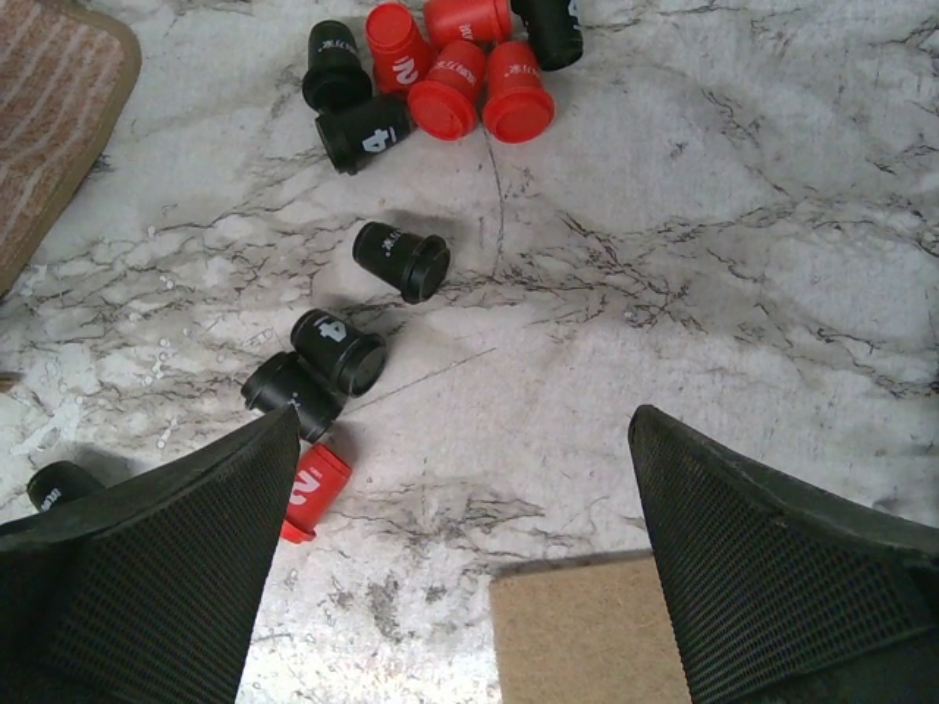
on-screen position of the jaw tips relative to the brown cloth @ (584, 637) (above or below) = above
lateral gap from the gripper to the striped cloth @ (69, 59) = 0.228 meters left
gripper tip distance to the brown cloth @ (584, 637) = 0.182 meters
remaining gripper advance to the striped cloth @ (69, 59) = 0.261 meters
